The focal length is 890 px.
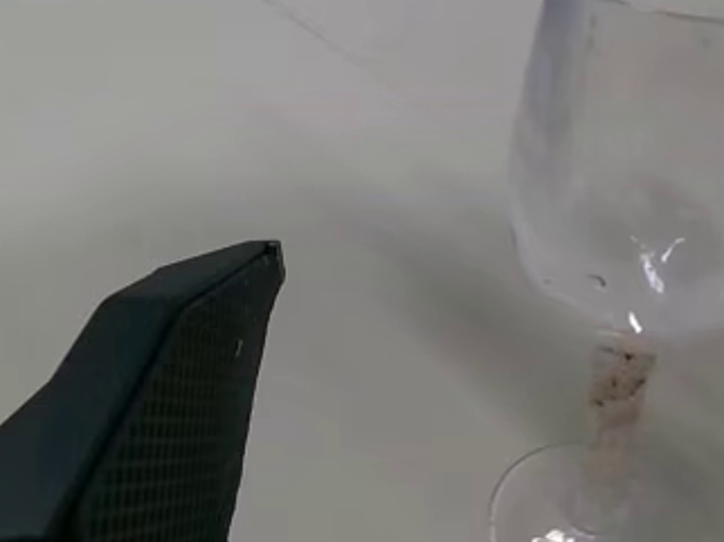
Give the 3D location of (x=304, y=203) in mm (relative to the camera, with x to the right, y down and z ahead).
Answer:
(-27, -33, 438)

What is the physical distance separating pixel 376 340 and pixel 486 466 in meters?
0.075

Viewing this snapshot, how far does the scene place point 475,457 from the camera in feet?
1.004

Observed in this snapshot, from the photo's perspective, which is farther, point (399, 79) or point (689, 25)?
point (399, 79)

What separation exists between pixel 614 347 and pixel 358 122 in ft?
1.042

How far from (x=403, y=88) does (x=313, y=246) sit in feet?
0.560

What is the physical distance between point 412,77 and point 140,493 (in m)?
0.507

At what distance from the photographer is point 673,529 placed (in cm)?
27.8

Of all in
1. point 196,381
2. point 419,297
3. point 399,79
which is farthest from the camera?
point 399,79

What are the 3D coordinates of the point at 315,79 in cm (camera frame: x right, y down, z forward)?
(-2.8, -11.9, 55.5)

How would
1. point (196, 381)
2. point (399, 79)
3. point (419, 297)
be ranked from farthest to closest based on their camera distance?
1. point (399, 79)
2. point (419, 297)
3. point (196, 381)

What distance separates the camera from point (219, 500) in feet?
0.282

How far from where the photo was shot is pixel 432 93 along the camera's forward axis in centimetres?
53.6

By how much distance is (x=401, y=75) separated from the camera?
559 mm

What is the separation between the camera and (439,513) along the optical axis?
0.949 ft

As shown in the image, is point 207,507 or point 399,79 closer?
point 207,507

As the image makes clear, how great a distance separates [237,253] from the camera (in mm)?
100

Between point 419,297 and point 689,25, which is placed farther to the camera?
point 419,297

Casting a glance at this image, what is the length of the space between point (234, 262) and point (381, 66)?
1.619ft

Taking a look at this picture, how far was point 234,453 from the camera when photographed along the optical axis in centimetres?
9.1

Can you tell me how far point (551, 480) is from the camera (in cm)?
29.7

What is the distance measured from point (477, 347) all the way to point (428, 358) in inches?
0.79

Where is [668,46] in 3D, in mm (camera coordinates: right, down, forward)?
(56, -41, 154)
